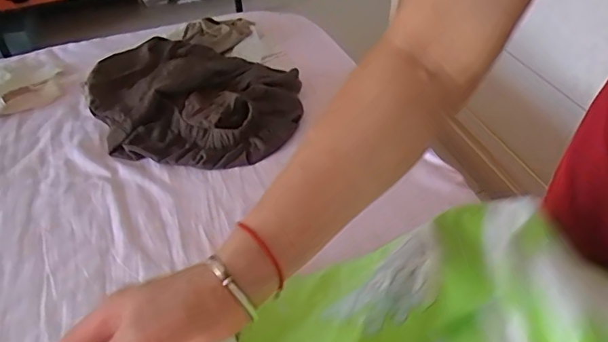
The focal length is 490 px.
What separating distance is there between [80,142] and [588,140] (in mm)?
730

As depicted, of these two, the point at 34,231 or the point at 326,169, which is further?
the point at 34,231

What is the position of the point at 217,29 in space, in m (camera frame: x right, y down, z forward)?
(-0.174, -0.284, 0.986)

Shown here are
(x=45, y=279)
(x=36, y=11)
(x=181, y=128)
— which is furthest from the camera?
(x=36, y=11)

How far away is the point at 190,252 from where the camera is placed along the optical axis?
2.159 ft

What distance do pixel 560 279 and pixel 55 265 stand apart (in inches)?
22.62

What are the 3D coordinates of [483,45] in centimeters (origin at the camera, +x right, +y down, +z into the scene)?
(12.0, -8.4, 32.8)

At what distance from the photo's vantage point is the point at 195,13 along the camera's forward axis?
2.317m

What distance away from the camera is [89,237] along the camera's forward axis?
65.7 centimetres

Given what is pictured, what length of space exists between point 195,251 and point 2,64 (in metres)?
0.607

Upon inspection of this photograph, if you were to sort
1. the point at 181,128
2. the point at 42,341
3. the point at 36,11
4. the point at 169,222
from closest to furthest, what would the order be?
1. the point at 42,341
2. the point at 169,222
3. the point at 181,128
4. the point at 36,11

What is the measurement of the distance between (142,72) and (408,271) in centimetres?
63.6

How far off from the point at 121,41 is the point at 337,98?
813mm

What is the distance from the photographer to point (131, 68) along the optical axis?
868mm

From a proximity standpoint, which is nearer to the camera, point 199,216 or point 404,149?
point 404,149

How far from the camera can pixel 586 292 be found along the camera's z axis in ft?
1.129

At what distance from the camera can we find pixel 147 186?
2.354 ft

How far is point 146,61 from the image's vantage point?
2.892 ft

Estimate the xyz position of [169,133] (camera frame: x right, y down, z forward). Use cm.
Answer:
(-21.5, -6.0, 78.2)

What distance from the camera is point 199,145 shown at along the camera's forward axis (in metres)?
0.780

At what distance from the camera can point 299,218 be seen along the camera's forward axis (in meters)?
0.331

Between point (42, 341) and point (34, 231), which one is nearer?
point (42, 341)

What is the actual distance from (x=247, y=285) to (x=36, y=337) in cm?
36.7
